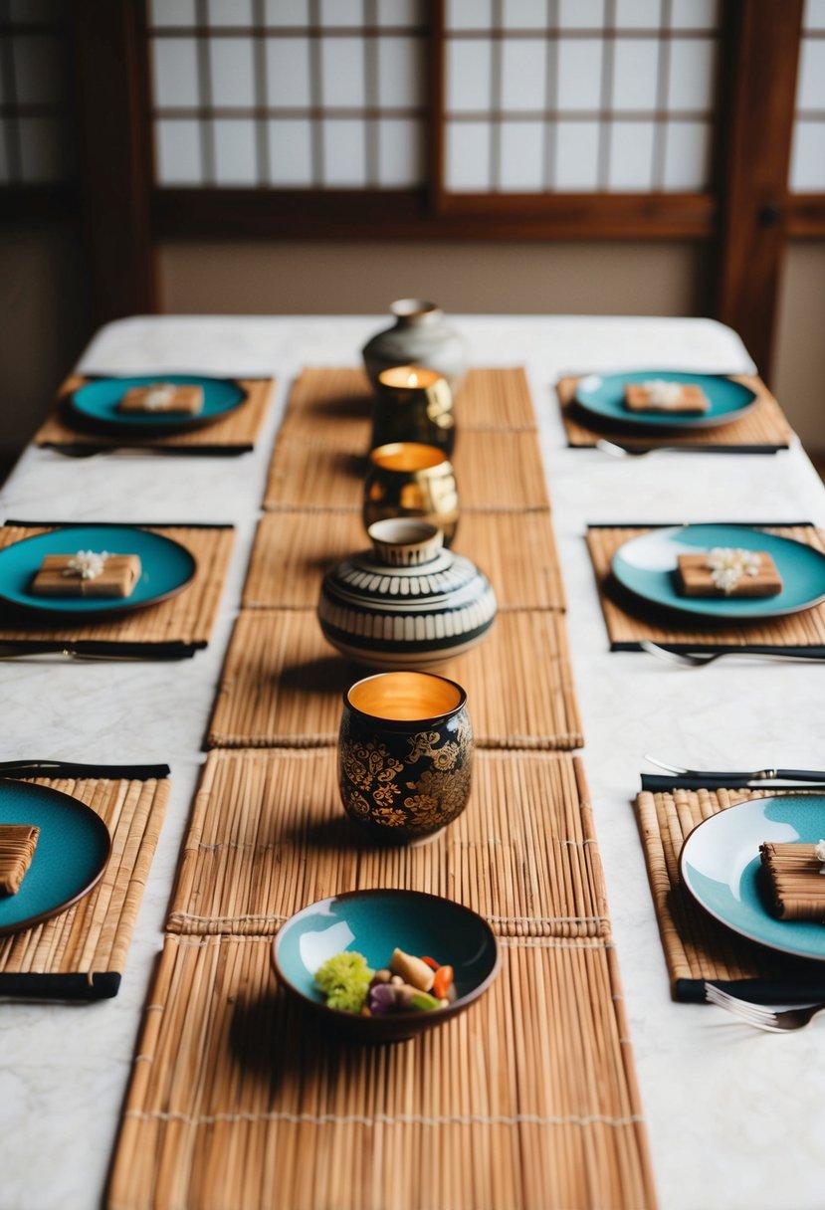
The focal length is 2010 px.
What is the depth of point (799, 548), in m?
1.809
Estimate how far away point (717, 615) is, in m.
1.670
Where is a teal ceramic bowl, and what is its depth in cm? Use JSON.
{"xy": [376, 946], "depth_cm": 125.8}
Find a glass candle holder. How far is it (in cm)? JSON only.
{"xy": [404, 754], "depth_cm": 134.6}
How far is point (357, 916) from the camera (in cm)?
127.4
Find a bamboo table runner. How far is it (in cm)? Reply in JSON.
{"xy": [320, 852], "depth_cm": 138.5}
